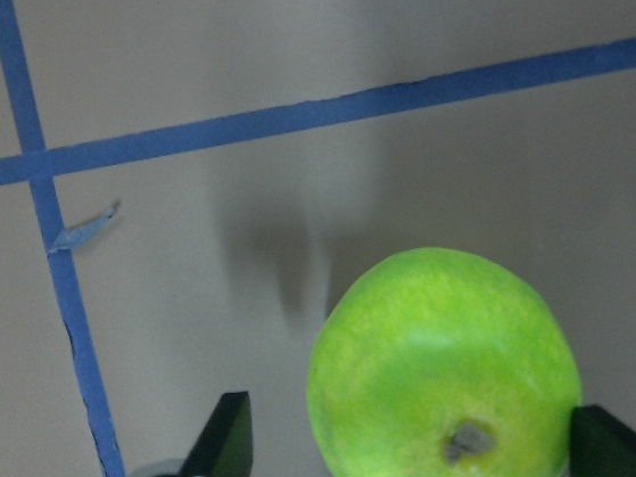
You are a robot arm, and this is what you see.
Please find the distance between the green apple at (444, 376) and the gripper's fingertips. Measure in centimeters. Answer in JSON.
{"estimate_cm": 3.6}
